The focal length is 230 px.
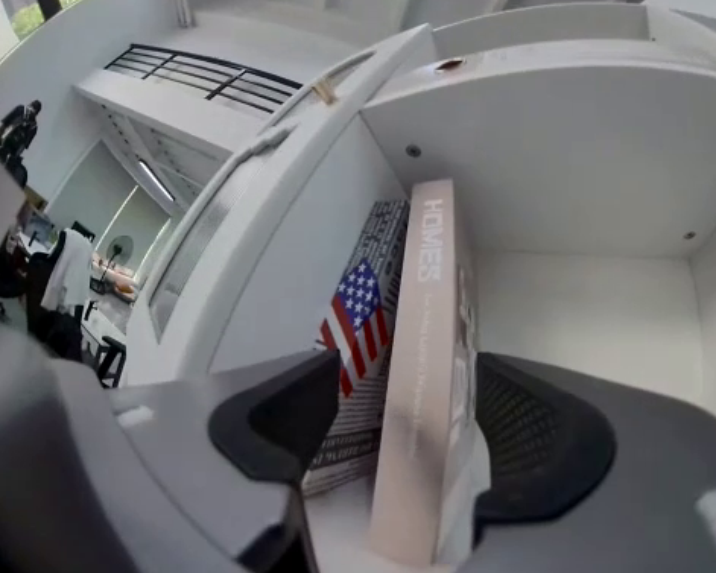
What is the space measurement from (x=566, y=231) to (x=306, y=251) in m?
0.28

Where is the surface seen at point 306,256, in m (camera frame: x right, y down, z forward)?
(-0.037, -0.021, 0.164)

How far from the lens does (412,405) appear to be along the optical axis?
133 millimetres

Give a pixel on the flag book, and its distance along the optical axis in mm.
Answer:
(354, 332), 169 mm

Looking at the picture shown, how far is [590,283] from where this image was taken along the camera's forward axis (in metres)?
0.20

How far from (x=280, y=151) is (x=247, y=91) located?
10.325 ft

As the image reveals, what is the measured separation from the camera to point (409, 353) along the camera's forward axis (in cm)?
13.9

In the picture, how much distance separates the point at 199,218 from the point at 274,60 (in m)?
3.50

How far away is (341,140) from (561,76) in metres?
0.17

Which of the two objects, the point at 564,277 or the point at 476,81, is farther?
the point at 564,277

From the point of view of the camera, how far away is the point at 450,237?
150mm

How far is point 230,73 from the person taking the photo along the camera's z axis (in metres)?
2.11

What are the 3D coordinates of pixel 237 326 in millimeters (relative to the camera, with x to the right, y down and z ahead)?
(-71, 24, 134)

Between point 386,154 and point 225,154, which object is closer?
point 386,154

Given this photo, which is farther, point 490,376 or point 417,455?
point 417,455

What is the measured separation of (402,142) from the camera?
0.19 metres

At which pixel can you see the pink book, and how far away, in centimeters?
(424, 360), 13.2 centimeters

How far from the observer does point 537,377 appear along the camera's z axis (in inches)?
2.33

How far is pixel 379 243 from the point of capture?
0.19 meters
